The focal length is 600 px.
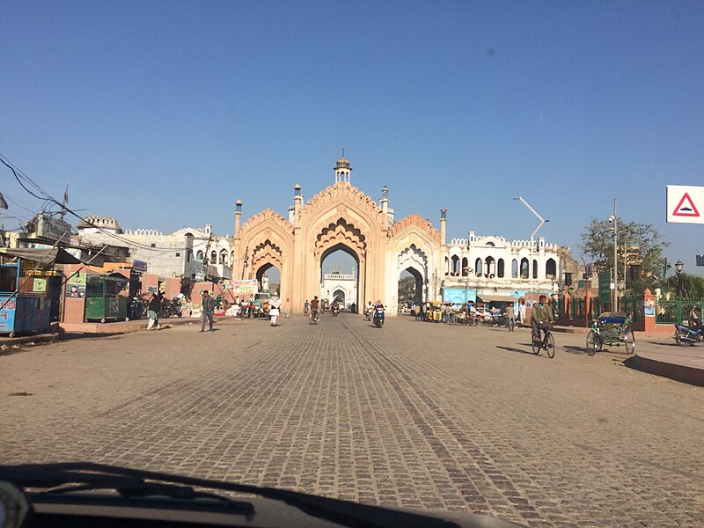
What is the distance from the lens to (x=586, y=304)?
3123cm

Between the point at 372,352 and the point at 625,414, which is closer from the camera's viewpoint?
the point at 625,414

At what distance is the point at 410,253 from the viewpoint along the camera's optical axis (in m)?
61.1

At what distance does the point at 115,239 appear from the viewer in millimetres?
53469

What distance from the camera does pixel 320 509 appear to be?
6.99 ft

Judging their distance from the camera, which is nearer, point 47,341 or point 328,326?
point 47,341

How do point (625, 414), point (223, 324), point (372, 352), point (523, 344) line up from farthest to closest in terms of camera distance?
point (223, 324)
point (523, 344)
point (372, 352)
point (625, 414)

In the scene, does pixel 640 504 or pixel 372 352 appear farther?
pixel 372 352

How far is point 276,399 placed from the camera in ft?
27.0

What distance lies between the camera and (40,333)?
1817cm

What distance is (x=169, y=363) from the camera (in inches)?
499

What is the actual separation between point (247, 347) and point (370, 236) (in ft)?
137

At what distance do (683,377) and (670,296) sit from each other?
2378cm

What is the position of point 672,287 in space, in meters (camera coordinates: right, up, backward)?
(19.67, -1.43, -36.81)

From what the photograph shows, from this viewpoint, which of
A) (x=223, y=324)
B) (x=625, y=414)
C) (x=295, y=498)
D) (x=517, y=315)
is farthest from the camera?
(x=517, y=315)

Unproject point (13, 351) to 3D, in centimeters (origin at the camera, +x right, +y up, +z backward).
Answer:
(-819, -212, -1453)

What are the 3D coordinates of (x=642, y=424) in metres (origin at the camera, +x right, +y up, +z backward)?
(3.46, -1.91, -7.14)

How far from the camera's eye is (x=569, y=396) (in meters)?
9.26

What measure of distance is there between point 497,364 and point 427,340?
847 centimetres

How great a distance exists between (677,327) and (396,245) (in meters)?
39.9

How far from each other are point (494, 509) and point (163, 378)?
7498 mm

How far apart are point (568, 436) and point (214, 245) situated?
64.1m

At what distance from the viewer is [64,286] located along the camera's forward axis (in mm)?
22969
